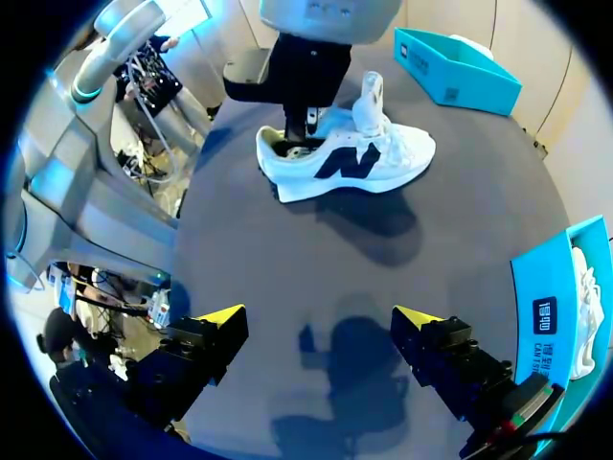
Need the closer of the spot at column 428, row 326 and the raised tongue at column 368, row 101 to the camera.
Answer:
Looks like the spot at column 428, row 326.
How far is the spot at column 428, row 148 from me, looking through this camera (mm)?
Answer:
265 millimeters from the camera.
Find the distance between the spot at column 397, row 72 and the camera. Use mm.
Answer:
Around 450 millimeters.
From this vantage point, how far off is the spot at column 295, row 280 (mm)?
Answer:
288 millimeters or so.
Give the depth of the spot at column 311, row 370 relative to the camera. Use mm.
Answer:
Approximately 238 millimeters.
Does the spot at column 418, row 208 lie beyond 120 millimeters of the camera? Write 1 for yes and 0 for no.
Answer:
1
